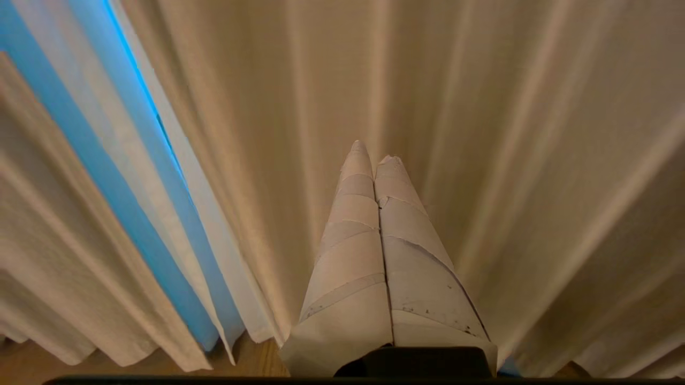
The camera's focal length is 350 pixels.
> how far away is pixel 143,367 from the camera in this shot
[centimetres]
About 113.5 centimetres from the camera.
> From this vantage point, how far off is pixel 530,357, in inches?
About 43.2 inches from the camera.
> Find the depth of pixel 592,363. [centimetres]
It's 96.2 centimetres away.
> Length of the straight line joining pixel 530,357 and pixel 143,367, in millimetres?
Estimated: 1260 millimetres.
